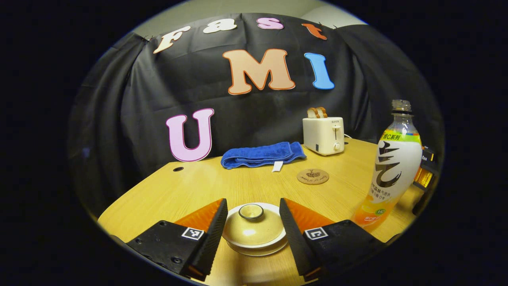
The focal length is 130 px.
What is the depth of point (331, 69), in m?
0.513
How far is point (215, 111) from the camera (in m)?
0.564
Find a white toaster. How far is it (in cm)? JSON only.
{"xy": [323, 135], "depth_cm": 41.7}
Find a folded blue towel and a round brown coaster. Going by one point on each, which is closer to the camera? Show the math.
Folded blue towel: at (262, 154), depth ≈ 49.4 cm
Round brown coaster: at (312, 176), depth ≈ 31.7 cm
Comparison: 31.7 < 49.4
Closer: round brown coaster
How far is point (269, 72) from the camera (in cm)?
51.7
